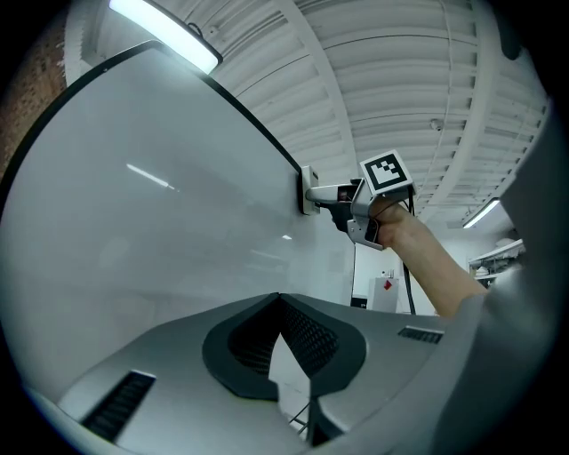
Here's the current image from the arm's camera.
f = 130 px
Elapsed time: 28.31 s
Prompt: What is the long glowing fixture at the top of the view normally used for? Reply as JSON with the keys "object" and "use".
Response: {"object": "ceiling light", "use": "lighting the room"}

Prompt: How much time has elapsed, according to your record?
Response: 28.31 s

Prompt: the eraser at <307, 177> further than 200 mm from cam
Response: yes

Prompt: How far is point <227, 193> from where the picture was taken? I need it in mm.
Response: 190

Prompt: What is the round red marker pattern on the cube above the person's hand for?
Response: The pattern is square, black and white.

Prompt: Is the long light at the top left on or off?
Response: It's on.

